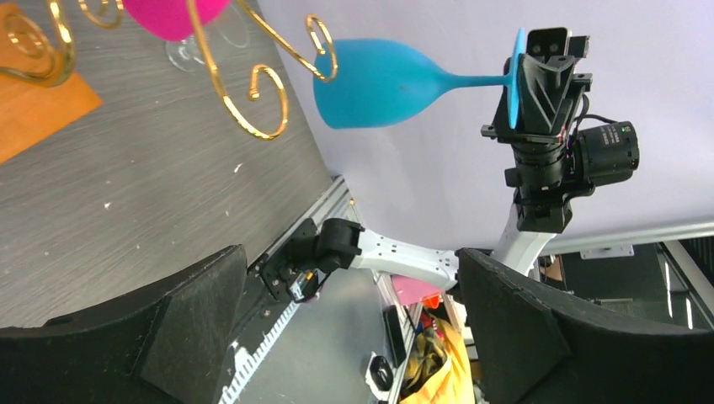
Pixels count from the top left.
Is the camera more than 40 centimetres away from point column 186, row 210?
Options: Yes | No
Yes
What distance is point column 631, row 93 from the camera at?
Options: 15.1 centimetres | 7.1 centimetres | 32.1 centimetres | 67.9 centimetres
67.9 centimetres
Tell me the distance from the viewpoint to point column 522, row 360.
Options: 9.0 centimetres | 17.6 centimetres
9.0 centimetres
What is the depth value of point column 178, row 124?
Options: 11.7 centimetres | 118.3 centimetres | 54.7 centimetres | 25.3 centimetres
54.7 centimetres
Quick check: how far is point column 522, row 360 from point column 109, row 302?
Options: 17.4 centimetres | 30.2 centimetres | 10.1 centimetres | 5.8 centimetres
10.1 centimetres
